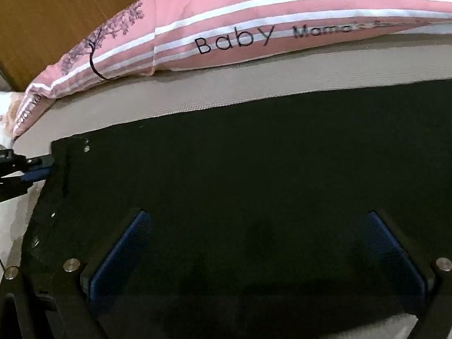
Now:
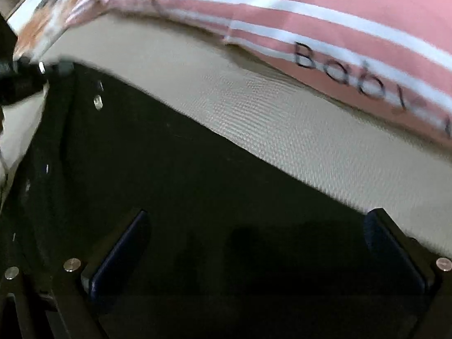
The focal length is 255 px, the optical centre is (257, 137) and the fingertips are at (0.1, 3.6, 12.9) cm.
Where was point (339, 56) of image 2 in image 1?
[220, 32]
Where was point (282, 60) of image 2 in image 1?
[192, 56]
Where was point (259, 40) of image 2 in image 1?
[174, 51]
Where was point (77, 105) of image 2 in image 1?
[72, 162]
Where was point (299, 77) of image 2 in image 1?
[205, 63]
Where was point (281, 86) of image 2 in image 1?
[198, 75]
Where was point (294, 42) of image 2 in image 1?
[194, 39]
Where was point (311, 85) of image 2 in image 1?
[214, 65]
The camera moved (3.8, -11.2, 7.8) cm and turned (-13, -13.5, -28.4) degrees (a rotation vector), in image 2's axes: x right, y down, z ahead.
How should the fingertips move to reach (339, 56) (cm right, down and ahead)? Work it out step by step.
Same point in image 1: (220, 32)
Lens distortion: too large to triangulate
Estimated depth ≈ 15.1 cm
Right of the camera ≈ 5.2 cm
Down from the camera ≈ -5.2 cm
From the fingertips = (right, down, depth) - fingertips = (5.2, -5.2, 15.1) - (0.1, 3.6, 12.9) = (5.1, -8.8, 2.2) cm
Between the fingers? no
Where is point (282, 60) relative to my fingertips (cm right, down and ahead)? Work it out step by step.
Same point in image 1: (192, 56)
Lens distortion: too large to triangulate
Estimated depth ≈ 19.2 cm
Right of the camera ≈ 1.9 cm
Down from the camera ≈ -6.0 cm
From the fingertips = (right, down, depth) - fingertips = (1.9, -6.0, 19.2) - (0.1, 3.6, 12.9) = (1.8, -9.6, 6.3) cm
Between the fingers? no
